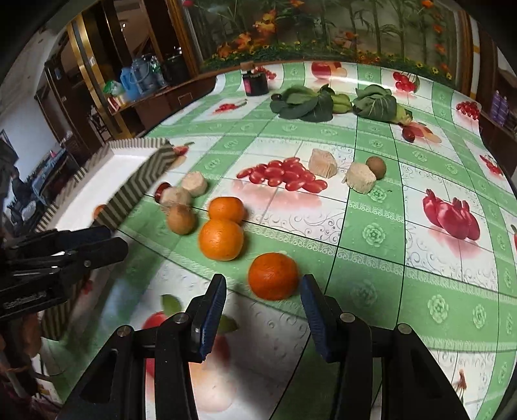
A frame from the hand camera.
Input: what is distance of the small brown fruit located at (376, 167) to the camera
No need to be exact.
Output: Close to 17 centimetres.
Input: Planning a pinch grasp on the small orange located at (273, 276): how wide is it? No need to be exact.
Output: Just about 3 centimetres.
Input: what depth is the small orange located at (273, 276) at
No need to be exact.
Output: I'd estimate 11 centimetres.
